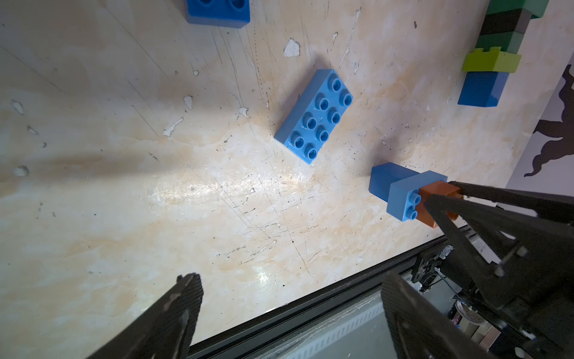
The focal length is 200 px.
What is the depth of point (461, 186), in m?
0.188
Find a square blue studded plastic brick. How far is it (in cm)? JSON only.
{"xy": [315, 115], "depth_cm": 15.2}
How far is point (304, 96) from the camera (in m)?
0.157
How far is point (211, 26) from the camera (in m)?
0.120
